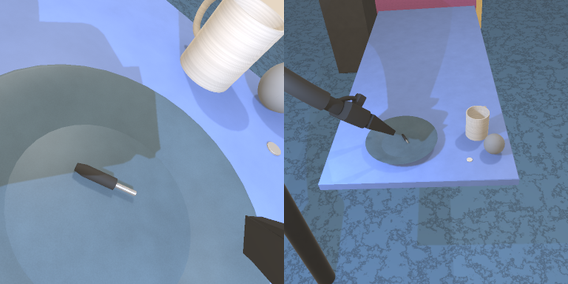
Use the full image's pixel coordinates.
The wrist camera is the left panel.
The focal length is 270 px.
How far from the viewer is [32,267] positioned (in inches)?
5.72

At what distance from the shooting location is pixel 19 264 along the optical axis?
0.14 metres

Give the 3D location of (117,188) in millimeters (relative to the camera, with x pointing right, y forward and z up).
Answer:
(-19, 204, -36)

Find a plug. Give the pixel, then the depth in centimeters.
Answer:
[101, 178], 19.1 centimeters

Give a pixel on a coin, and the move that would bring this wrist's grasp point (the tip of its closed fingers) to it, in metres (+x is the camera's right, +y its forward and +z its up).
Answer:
[274, 148], offset (0.165, 0.235, 0.030)

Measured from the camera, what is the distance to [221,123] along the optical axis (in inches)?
12.99

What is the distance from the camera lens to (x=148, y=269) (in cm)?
18.1

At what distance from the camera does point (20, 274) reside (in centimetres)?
14.0

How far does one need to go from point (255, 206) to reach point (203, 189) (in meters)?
0.07

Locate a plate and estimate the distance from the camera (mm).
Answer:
[70, 215], 174 mm

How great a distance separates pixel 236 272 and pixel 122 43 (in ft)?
0.87

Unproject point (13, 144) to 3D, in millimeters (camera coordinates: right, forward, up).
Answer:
(-91, 178, -1)

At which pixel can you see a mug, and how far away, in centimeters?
(230,42), 31.3 centimeters

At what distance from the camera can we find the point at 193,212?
22.6 centimetres

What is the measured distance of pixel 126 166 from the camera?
220 mm

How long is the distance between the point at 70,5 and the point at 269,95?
0.909 feet

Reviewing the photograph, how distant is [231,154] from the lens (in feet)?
1.00

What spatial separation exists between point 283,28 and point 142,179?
0.810ft
